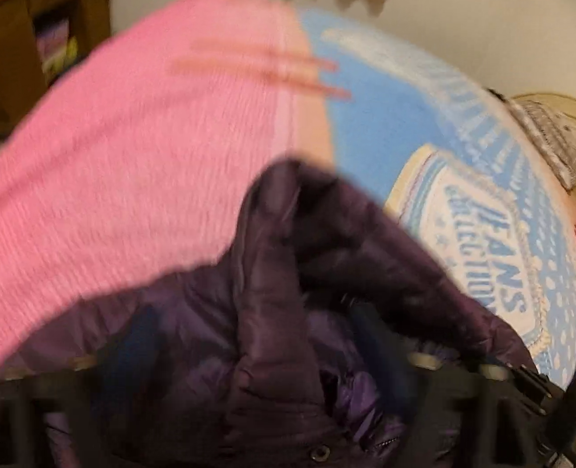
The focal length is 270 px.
(1) Where along the depth axis is the pink blanket at pixel x=118, y=160, counting from the camera? I need it in cm.
Solution: 18.7
(2) Is the spot at x=50, y=256 farther from the camera than the spot at x=152, y=128, or is it the other way around?
Solution: spot at x=152, y=128
(3) What distance separates the pink blanket at pixel x=118, y=160 from the spot at x=50, y=256? I need it in cm.
Solution: 9.6
(4) Does the spot at x=208, y=361 or the spot at x=409, y=82 sit farther from the camera?
Solution: spot at x=409, y=82
